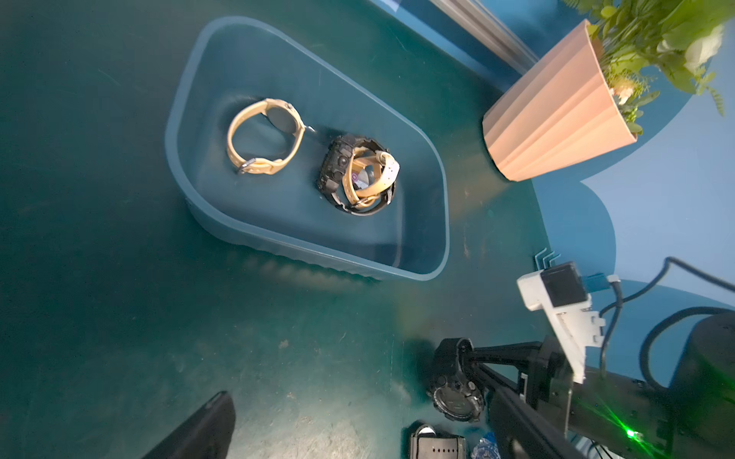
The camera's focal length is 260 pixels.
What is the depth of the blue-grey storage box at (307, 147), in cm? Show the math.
Physical span ≈ 24.3 cm
Endpoints: (170, 112), (445, 183)
Span in the image = √((445 - 170)² + (183 - 112)²) = 284 px
Depth = focal length × physical span / span in the image = 260 × 24.3 / 284 = 22.2 cm
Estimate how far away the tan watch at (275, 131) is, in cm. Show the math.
Physical span ≈ 7.1 cm
Endpoints: (229, 158), (300, 117)
Span in the image = √((300 - 229)² + (158 - 117)²) = 82 px
Depth = focal length × physical span / span in the image = 260 × 7.1 / 82 = 22.5 cm
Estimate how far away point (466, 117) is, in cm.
48.8
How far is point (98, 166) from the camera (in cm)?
17.2
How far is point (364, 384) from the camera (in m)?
0.245
